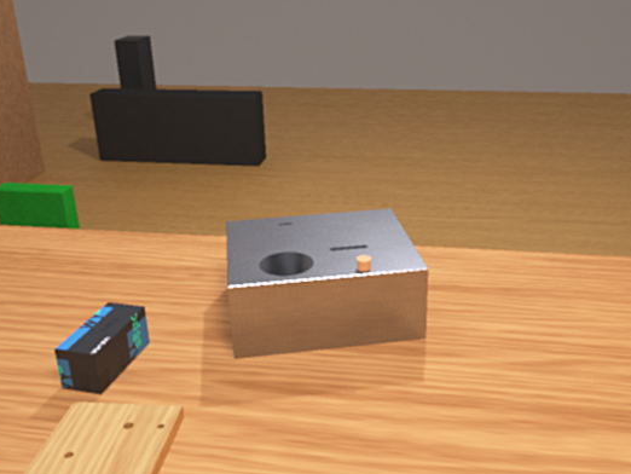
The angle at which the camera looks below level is 24°.
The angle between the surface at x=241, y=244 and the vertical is 90°.
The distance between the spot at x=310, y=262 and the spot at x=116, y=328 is 15.9 cm.
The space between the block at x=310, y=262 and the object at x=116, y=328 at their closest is 6.8 cm.
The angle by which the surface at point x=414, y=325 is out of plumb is 0°.
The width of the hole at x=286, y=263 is 4.4 cm.
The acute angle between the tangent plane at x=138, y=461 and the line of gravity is 90°.
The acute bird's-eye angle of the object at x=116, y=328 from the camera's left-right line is 73°.
